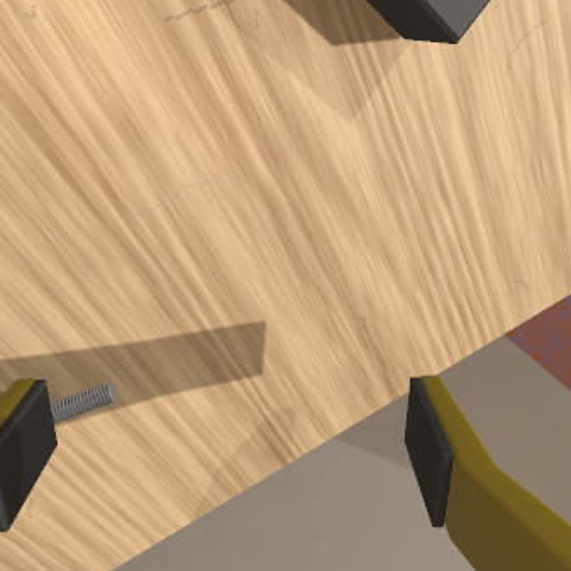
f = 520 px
Say whether the bolt is left of the gripper. Reply YES or NO. YES
Say whether the spot at pixel (138, 338) is left of the gripper. Reply YES or NO. YES
Vertical offset of the spot at pixel (138, 338) w.r.t. gripper axis, end-effector frame. Answer in a sentence. On the wrist cam picture, the spot at pixel (138, 338) is away from where the fingers aim, vertically, by 7 mm up.
